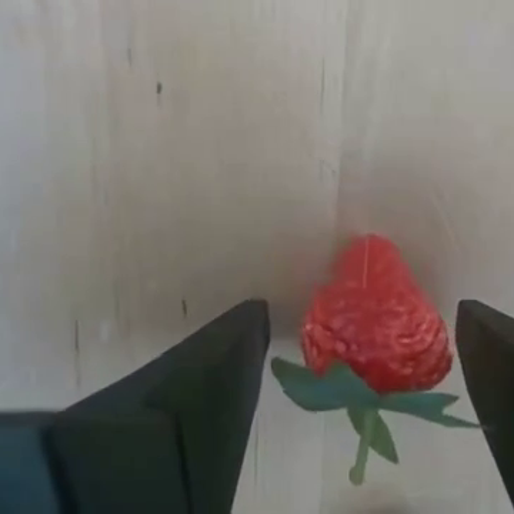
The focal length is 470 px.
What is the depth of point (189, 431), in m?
0.07
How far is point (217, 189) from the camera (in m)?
0.10
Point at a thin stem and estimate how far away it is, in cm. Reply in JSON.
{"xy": [356, 473], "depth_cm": 12.4}
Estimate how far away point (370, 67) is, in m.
0.10
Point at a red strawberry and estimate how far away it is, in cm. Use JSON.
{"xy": [376, 329], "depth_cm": 8.8}
